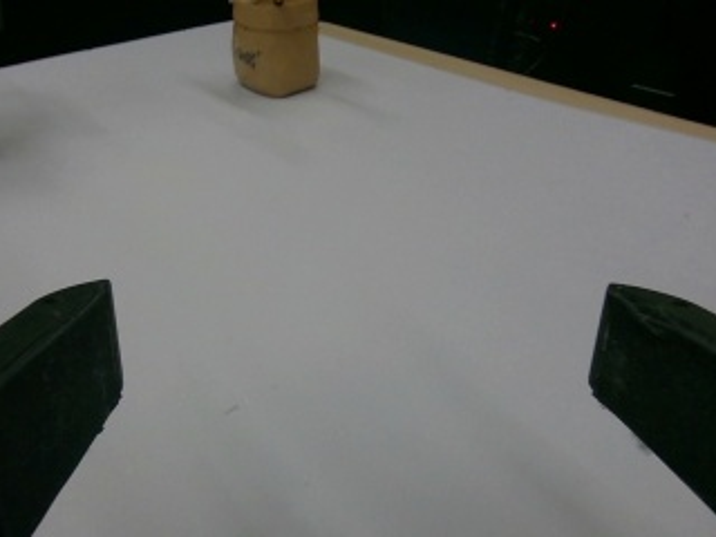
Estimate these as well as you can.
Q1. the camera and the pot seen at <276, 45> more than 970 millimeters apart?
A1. Nope

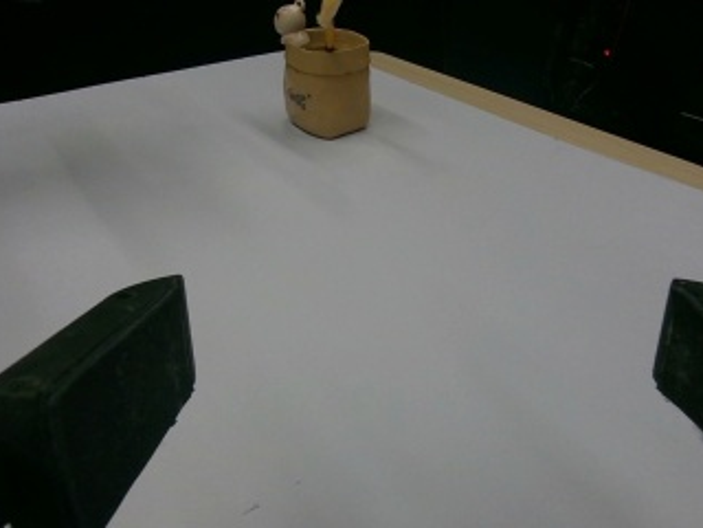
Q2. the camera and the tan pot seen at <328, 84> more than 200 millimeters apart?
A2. Yep

